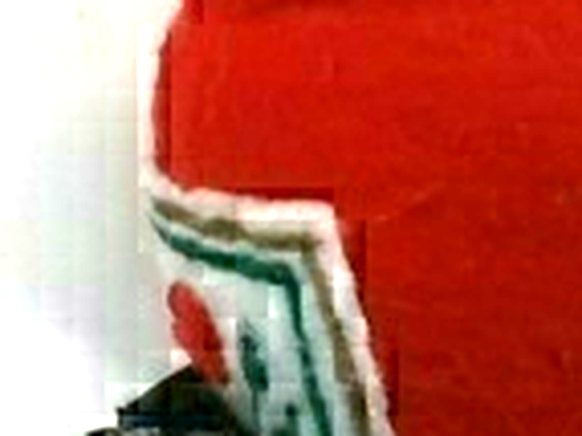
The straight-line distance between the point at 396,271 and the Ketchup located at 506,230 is 0.5 inches.
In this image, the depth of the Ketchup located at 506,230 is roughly 5.1 inches.
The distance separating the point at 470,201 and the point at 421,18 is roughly 0.8 inches.
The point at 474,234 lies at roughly 5.1 inches from the camera.
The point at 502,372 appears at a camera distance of 5.2 inches.
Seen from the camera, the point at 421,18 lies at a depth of 5.0 inches.
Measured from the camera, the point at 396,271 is 5.1 inches away.
